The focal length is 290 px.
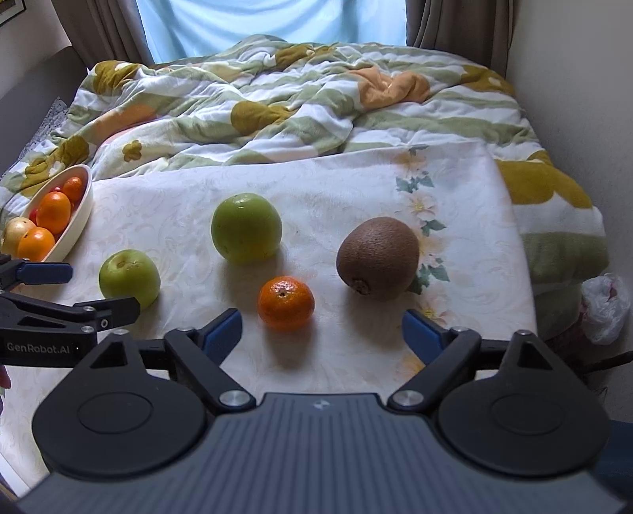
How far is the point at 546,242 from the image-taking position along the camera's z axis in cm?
31.9

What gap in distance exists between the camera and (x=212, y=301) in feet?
0.68

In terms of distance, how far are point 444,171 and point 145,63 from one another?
1.52 meters

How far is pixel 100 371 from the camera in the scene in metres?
0.06

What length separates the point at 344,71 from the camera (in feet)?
2.41

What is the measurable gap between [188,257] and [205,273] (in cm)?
2.5

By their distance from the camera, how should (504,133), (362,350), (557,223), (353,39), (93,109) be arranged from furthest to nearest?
(353,39) > (93,109) > (504,133) > (557,223) > (362,350)

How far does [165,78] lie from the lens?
2.334 ft

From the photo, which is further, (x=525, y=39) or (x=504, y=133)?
(x=525, y=39)

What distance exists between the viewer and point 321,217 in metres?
0.24

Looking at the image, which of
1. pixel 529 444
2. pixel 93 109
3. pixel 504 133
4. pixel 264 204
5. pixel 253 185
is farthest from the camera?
pixel 93 109

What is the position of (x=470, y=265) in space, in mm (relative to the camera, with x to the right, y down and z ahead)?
(111, 17, 197)

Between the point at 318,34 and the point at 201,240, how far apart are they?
129.2cm

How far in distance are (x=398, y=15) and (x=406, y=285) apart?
1350 millimetres

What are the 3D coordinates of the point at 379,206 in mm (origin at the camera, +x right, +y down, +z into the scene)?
(49, -30, 240)

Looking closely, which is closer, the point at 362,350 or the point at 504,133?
the point at 362,350

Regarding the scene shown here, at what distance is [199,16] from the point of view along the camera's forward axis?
1.02 metres

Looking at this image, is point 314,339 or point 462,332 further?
point 314,339

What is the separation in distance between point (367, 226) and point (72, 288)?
29.5 centimetres

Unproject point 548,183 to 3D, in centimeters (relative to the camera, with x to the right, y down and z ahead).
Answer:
(34.6, -8.9, 34.0)

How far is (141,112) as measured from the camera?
0.71 metres

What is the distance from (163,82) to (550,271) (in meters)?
1.03

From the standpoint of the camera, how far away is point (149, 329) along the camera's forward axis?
0.640 ft
